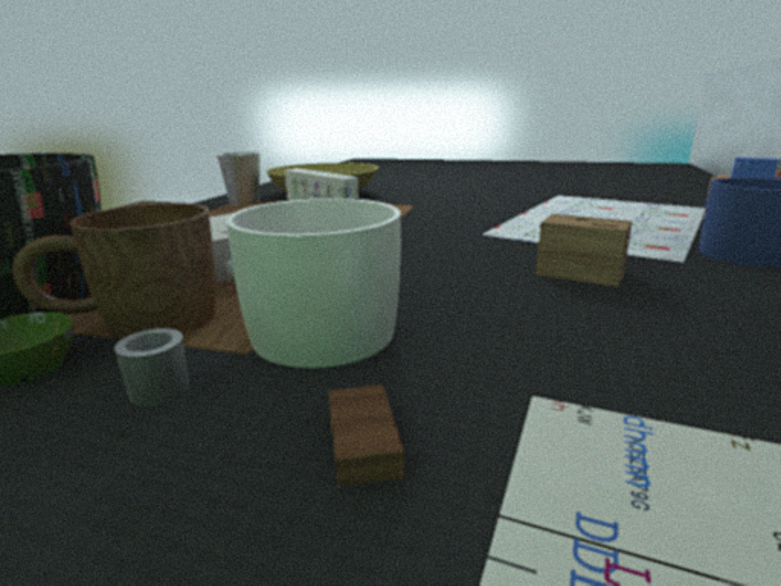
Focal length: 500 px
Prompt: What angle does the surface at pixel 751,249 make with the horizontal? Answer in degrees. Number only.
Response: 87

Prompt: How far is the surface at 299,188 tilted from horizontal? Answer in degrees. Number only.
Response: 90

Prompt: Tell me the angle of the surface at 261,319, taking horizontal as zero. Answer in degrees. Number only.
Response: 85

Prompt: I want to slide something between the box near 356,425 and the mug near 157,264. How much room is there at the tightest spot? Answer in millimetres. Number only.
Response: 145

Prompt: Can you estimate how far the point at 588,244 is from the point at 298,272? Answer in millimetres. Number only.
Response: 267

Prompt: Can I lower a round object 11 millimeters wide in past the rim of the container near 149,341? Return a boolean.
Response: true

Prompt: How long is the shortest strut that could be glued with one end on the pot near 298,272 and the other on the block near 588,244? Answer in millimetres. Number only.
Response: 162

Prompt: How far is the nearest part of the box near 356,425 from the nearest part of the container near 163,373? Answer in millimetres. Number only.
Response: 86

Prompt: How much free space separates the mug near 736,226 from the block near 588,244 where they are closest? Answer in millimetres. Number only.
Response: 110

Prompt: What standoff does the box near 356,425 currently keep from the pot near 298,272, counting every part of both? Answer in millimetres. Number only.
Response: 46

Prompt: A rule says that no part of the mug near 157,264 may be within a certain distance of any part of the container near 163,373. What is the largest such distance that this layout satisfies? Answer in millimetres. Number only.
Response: 48

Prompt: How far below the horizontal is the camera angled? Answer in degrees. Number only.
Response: 21

